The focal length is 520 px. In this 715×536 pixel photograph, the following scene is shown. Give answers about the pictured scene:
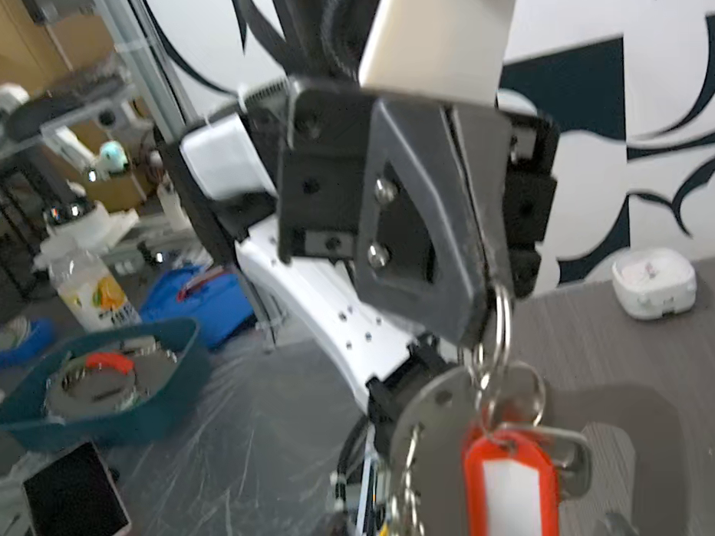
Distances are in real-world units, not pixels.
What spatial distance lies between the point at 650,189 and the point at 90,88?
75.3 cm

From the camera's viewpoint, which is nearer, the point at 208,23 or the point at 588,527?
the point at 588,527

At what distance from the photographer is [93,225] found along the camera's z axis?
1241mm

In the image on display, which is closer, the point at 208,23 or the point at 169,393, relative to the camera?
the point at 208,23

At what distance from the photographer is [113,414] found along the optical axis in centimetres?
69.6

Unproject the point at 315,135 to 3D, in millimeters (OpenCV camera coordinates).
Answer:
(-11, -39, 167)

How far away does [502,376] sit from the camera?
11.4cm

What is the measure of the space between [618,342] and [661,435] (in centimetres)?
12.9

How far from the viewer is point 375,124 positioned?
160mm

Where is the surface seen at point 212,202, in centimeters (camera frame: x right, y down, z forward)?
(-12.9, -6.0, 53.1)

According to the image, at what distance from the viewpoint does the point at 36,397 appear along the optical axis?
80.3cm

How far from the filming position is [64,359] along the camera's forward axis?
84.5 centimetres

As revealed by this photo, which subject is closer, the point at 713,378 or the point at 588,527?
the point at 588,527

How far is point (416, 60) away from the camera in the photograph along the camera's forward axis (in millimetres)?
173

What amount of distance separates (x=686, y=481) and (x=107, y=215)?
1240mm

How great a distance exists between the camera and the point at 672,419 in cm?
47.0

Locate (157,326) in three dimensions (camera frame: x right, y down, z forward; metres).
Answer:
(-0.266, 0.074, 0.813)

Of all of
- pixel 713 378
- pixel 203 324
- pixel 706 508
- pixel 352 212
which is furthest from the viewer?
pixel 203 324

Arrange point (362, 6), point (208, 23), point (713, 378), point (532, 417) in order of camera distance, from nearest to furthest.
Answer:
point (532, 417) → point (362, 6) → point (713, 378) → point (208, 23)

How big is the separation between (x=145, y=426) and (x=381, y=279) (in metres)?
0.622

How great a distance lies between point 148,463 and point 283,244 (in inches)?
23.01

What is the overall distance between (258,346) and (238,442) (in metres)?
0.159

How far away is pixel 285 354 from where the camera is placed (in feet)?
2.509
